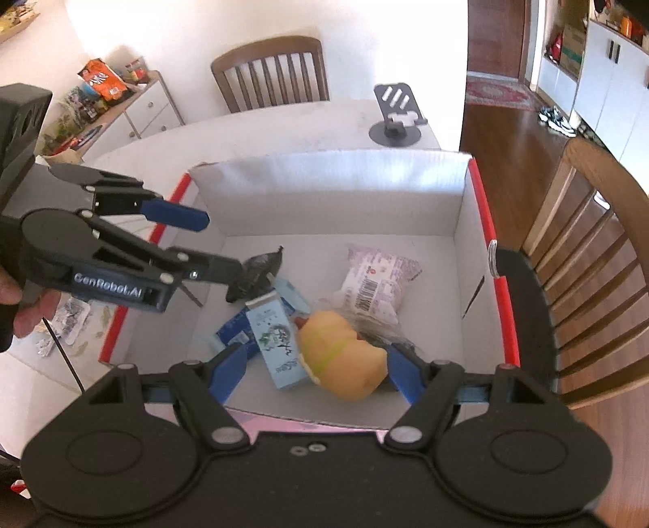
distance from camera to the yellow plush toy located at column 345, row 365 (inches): 7.6
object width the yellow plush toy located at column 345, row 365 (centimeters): 4.4
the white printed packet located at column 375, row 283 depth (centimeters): 24.0
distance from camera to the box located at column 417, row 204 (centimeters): 28.0
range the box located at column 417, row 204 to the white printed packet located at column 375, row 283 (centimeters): 10.1
